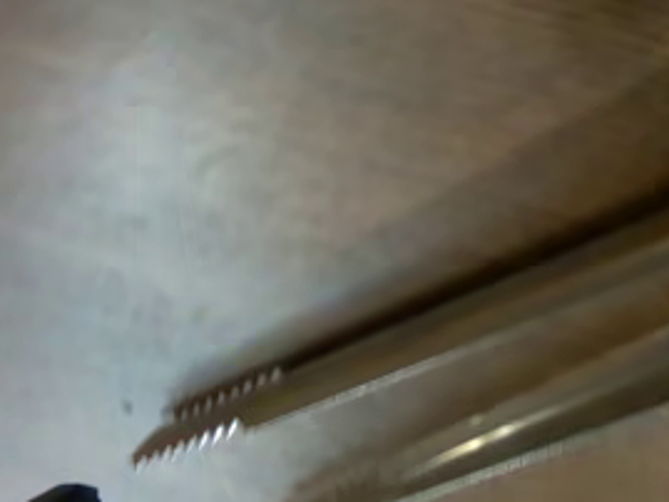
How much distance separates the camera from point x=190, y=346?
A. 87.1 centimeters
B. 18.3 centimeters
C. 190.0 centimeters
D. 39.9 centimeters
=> B. 18.3 centimeters
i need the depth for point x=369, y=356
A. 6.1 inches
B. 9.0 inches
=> A. 6.1 inches
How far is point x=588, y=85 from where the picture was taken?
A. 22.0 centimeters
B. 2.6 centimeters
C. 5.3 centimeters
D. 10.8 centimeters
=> D. 10.8 centimeters
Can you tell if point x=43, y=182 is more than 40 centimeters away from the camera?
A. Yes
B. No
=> B. No
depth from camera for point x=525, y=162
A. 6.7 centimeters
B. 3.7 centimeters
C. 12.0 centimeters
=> C. 12.0 centimeters
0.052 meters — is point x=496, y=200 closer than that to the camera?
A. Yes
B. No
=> B. No
